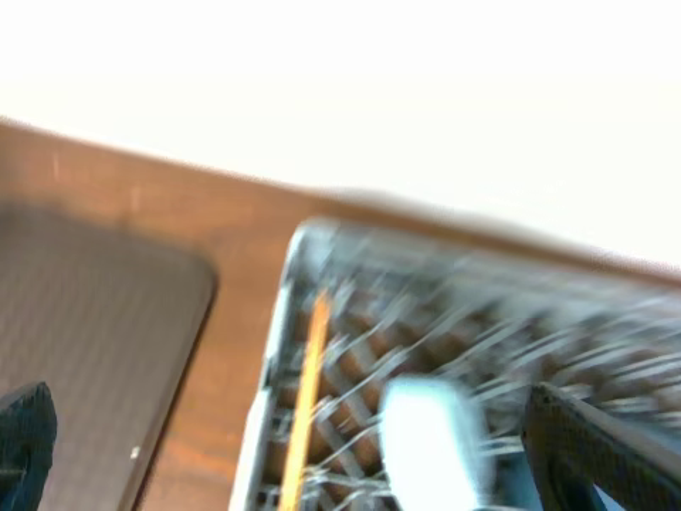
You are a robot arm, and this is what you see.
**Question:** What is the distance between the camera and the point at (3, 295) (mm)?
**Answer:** ~466 millimetres

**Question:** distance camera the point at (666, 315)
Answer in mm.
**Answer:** ~505 millimetres

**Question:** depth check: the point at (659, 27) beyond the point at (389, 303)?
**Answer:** no

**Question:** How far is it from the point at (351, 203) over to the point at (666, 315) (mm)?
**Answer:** ~355 millimetres

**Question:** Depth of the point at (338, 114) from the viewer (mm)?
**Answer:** ~464 millimetres

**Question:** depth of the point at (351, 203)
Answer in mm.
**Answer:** ~597 millimetres

